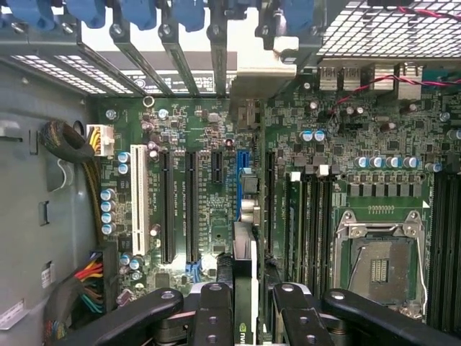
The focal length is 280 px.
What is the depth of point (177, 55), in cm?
13.4
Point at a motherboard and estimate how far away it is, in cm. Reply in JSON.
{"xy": [346, 171], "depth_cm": 23.2}
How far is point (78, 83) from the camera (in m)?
0.182
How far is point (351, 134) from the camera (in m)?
0.230
